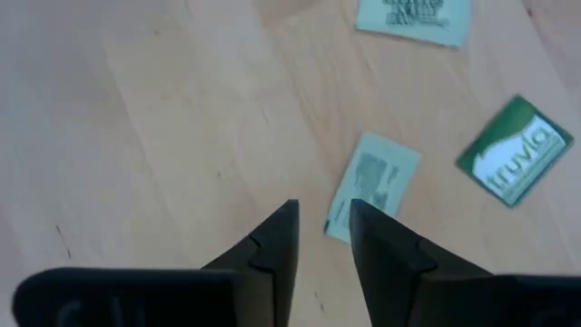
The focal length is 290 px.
Input: Depth estimate for the point at [124, 168], please.
Output: 177 millimeters
Input: Depth-wise, the point at [28, 288] or the point at [494, 55]: which comes first?
Output: the point at [28, 288]
Input: Does the point at [210, 257] sit beyond the 320 millimeters mark from the camera? (Y/N)
Output: N
Input: Compute the depth of the point at [163, 178] in camera coordinates.
Output: 175 millimeters
Input: Straight-line distance, the point at [124, 168] to the point at [210, 257]?
Output: 75 millimeters
